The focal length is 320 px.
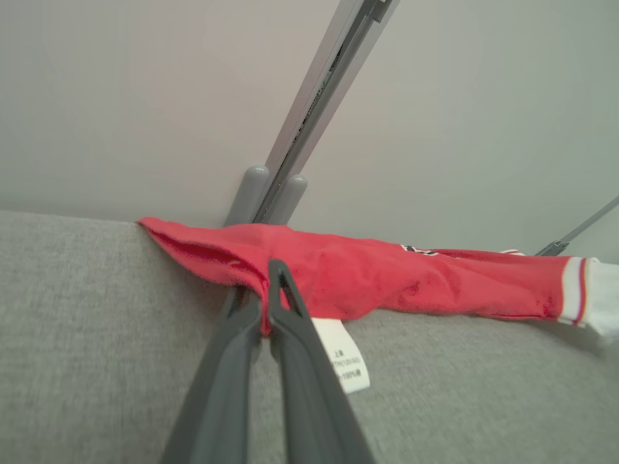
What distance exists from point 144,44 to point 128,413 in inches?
15.19

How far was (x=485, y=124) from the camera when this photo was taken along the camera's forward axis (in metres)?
0.60

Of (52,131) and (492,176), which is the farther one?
(492,176)

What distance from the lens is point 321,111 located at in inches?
18.93

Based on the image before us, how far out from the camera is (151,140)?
0.42 metres

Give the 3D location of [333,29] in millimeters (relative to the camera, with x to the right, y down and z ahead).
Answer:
(28, -251, 404)

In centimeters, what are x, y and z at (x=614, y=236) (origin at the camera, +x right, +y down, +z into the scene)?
(102.0, 1.5, 113.5)

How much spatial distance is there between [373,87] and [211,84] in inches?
9.19

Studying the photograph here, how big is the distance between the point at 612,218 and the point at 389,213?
33.03 inches

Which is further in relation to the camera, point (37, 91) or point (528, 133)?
point (528, 133)

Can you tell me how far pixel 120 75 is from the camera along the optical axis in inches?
13.80

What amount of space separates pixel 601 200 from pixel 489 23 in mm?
783

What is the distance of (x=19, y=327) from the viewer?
0.329 feet

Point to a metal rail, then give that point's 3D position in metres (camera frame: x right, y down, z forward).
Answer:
(310,116), at (0.000, -0.173, 0.483)

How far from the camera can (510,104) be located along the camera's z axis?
588mm

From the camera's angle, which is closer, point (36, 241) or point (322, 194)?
point (36, 241)

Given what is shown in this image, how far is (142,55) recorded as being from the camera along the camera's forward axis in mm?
346

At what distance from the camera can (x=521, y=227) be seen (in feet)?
3.04

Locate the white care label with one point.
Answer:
[342,355]
